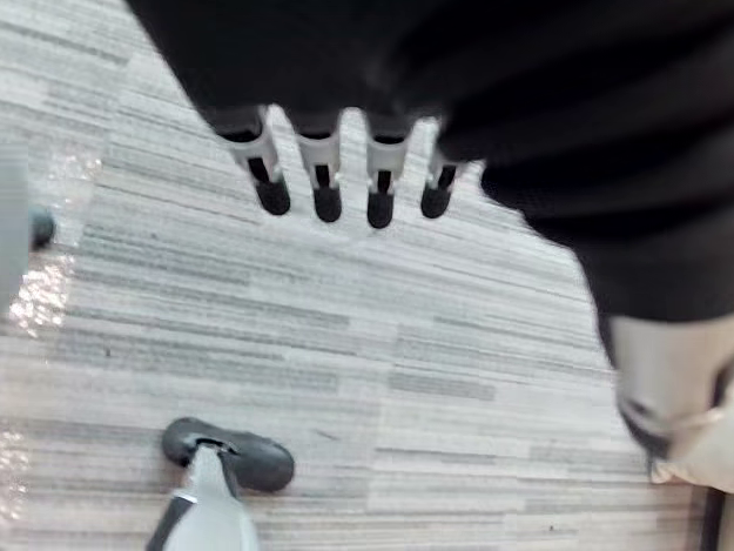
What's the distance from my viewpoint to pixel (x=34, y=294)?
(A) 0.137 m
(B) 0.252 m
(C) 0.465 m

(C)

Camera-to-pixel (x=100, y=197) range?
(A) 0.278 m
(B) 0.156 m
(C) 0.496 m
(D) 0.884 m

(C)

Which is nearer to us in this shot, pixel (x=556, y=489) or pixel (x=402, y=66)?
(A) pixel (x=556, y=489)
(B) pixel (x=402, y=66)

(B)

Estimate the distance that separates pixel (x=556, y=489) and pixel (x=120, y=526).
(A) 0.728 m
(B) 0.337 m
(C) 0.156 m

(A)

